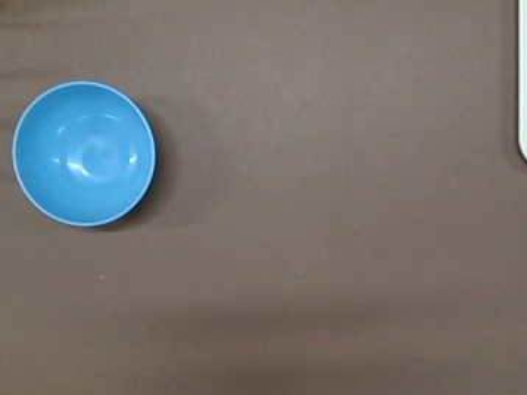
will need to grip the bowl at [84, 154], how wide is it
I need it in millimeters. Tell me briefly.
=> Width-wise, the bowl at [84, 154] comes in at 133 millimeters.
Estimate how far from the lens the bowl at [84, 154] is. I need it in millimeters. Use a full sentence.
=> The photo places the bowl at [84, 154] at a depth of 568 millimeters.
